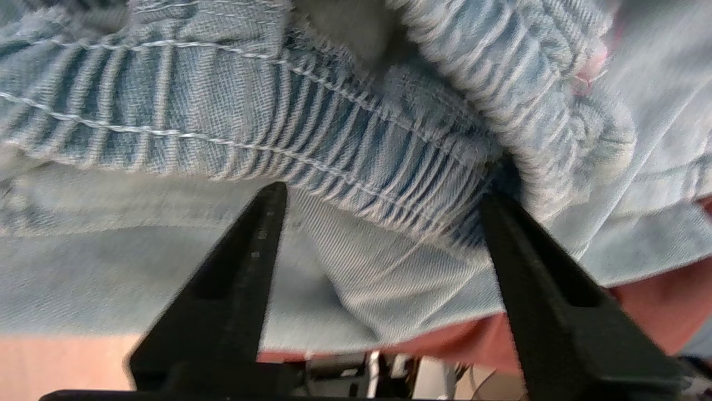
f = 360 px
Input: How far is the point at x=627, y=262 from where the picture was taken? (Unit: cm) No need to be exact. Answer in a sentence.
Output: The depth of the point at x=627, y=262 is 21 centimetres.
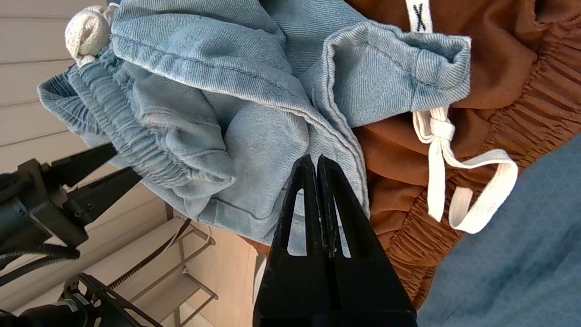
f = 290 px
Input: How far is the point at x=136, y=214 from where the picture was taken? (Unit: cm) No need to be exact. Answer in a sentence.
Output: The depth of the point at x=136, y=214 is 152 centimetres.
